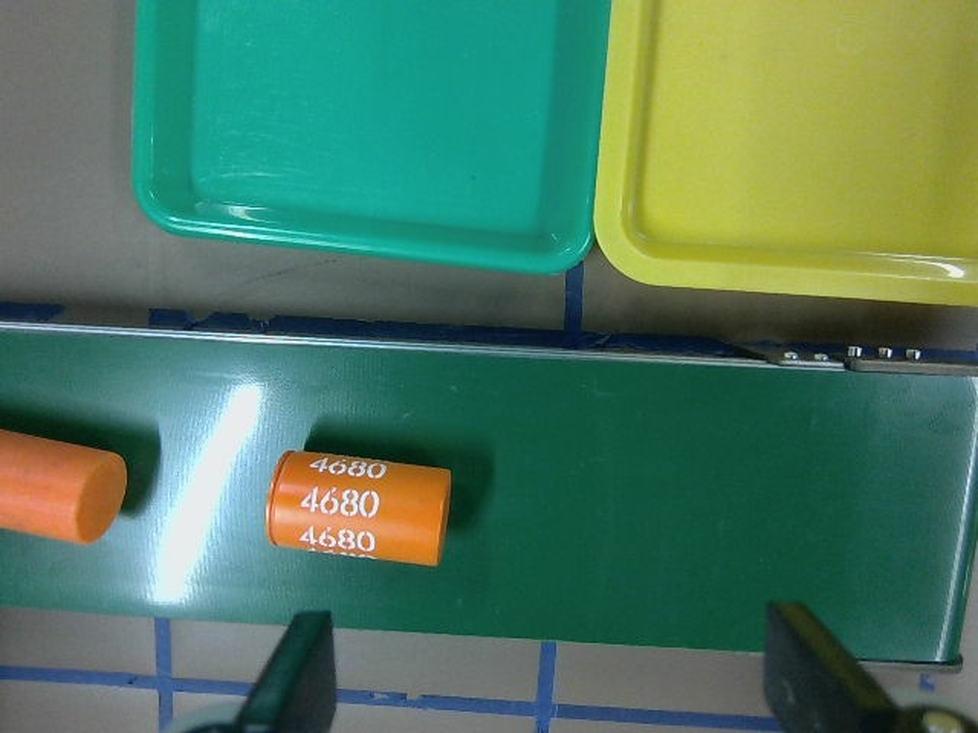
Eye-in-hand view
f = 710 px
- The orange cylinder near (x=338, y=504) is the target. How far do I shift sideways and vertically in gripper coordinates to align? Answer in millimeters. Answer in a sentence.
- To center the orange cylinder near (x=338, y=504) on the tool axis, the gripper moves 82 mm to the left and 23 mm down.
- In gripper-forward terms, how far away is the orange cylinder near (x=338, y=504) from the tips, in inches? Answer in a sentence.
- Along the tool axis, the orange cylinder near (x=338, y=504) sits beyond the tool tip by 6.3 in.
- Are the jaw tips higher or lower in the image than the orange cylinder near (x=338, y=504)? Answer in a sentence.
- In the image, the jaw tips appear lower than the orange cylinder near (x=338, y=504).
